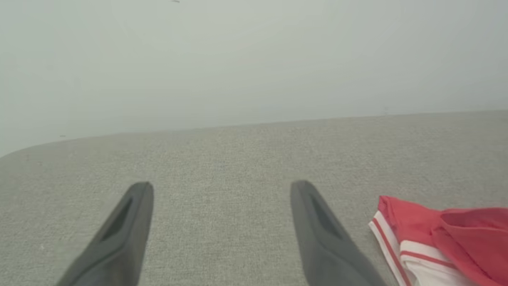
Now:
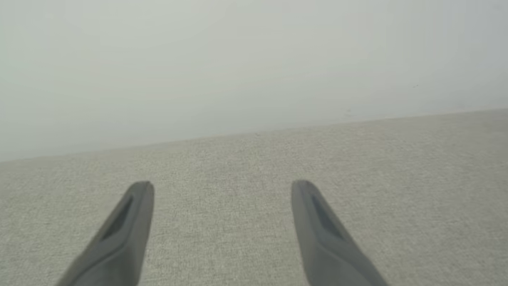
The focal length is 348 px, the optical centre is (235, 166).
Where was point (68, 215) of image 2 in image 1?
[168, 166]
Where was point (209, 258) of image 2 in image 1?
[274, 192]
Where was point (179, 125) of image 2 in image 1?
[238, 115]
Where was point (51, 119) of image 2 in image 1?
[135, 106]
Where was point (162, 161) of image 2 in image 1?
[232, 135]
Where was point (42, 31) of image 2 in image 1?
[135, 35]
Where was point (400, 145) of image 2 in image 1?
[425, 129]
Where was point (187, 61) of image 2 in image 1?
[248, 61]
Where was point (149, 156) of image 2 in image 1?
[222, 132]
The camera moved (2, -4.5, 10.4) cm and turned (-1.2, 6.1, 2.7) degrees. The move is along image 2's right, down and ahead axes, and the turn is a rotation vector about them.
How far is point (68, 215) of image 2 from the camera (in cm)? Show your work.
Same point in image 1: (168, 166)
Lens distortion: small
Without the rotation = (168, 166) rotated by (1.2, -6.1, -2.7) degrees = (129, 163)
Parallax in x = 129 - 68 = 61 px
Pixels from centre = 129 - 235 = -106 px
Depth = (focal length * move right - pixels from centre * move ahead) / parallax = (348 * 2 - (-106) * 10.4) / 61 = (696 - (-1102.4)) / 61 = 1798.4 / 61 = 29.5 cm
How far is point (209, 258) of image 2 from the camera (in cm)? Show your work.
Same point in image 1: (274, 192)
Lens distortion: small
Without the rotation = (274, 192) rotated by (1.2, -6.1, -2.7) degrees = (238, 184)
Parallax in y = 184 - 258 = -74 px
Pixels from centre = 184 - 166 = 18 px
Depth = (focal length * move down - pixels from centre * move ahead) / parallax = (348 * (-4.5) - 18 * 10.4) / (-74) = (-1566 - 187.2) / (-74) = -1753.2 / (-74) = 23.7 cm
